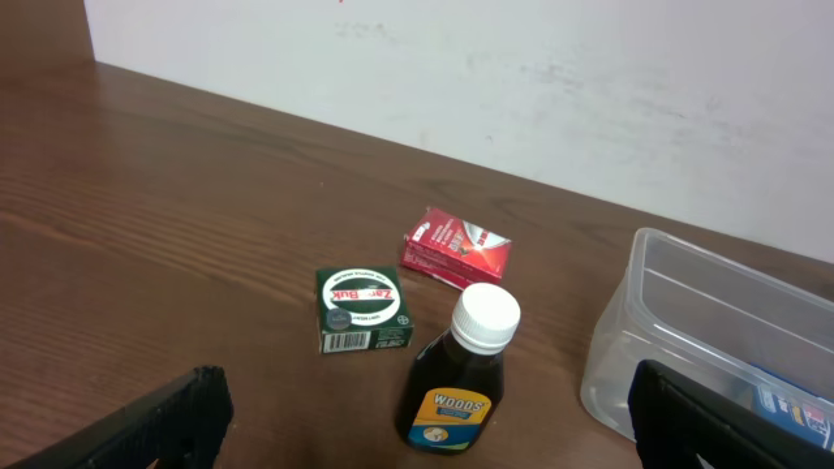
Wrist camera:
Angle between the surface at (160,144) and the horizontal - 0°
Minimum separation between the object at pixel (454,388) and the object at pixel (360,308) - 5.4 cm
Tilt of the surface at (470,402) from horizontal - 90°
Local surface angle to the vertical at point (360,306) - 85°
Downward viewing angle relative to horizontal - 34°
